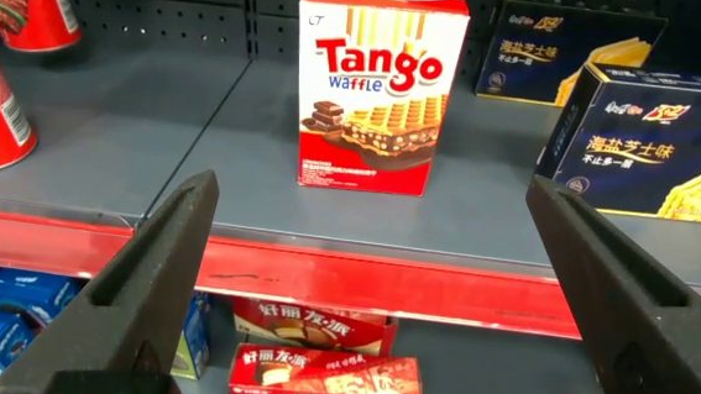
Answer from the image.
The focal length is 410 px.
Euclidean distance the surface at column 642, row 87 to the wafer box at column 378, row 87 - 17 cm
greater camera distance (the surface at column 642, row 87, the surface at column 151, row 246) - the surface at column 642, row 87
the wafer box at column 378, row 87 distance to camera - 25 cm
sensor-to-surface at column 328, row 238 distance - 27 cm
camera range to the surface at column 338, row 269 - 26 cm
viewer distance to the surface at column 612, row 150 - 28 cm
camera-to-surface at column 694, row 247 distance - 30 cm
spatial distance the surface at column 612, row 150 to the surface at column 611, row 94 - 4 cm
